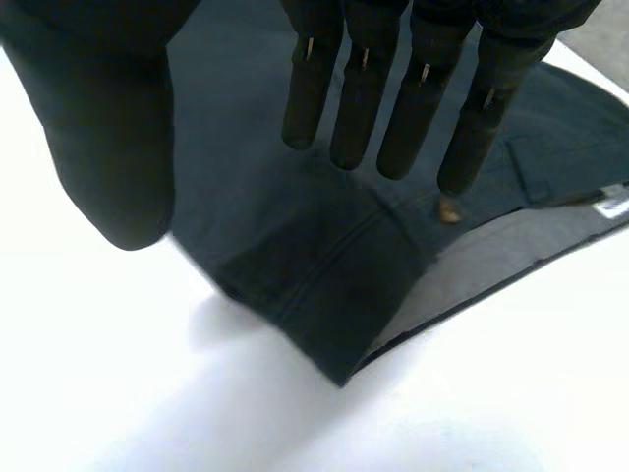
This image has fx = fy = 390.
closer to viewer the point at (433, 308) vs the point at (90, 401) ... The point at (90, 401).
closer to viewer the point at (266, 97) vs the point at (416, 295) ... The point at (416, 295).
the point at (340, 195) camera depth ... 29.3 cm.
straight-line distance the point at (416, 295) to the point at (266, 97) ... 20.3 cm.
